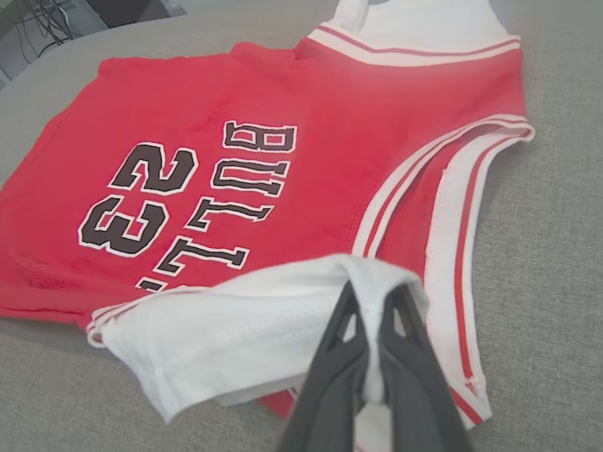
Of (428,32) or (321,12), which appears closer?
(428,32)

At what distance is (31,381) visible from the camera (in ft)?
0.953

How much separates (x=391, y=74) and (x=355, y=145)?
0.061 m

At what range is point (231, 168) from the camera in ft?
0.948

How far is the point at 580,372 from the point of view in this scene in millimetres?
153

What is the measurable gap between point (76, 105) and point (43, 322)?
8.80 inches

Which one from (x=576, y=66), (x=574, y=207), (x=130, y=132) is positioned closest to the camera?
(x=574, y=207)

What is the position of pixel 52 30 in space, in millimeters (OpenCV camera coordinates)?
(-704, -559, 1274)

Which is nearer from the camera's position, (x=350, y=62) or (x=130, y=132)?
(x=350, y=62)

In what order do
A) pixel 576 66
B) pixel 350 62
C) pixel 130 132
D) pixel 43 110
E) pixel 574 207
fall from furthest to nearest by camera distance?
pixel 43 110 > pixel 130 132 > pixel 350 62 > pixel 576 66 > pixel 574 207

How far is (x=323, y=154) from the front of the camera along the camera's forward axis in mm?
260

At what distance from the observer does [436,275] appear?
0.187 meters

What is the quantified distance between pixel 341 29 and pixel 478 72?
0.118m

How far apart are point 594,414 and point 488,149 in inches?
5.04

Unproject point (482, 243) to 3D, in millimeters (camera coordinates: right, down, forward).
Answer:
(88, 9, 194)

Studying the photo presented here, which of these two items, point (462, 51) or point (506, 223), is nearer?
point (506, 223)

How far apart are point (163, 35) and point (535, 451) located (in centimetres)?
55.8

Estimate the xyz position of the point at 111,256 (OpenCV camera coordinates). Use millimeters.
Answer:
(-122, 20, 294)

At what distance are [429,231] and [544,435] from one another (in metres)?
0.097

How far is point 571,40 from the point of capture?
243 mm

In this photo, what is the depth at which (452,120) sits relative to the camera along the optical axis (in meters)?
0.232

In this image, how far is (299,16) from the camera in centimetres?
41.2

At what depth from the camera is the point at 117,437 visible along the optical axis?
0.240 m
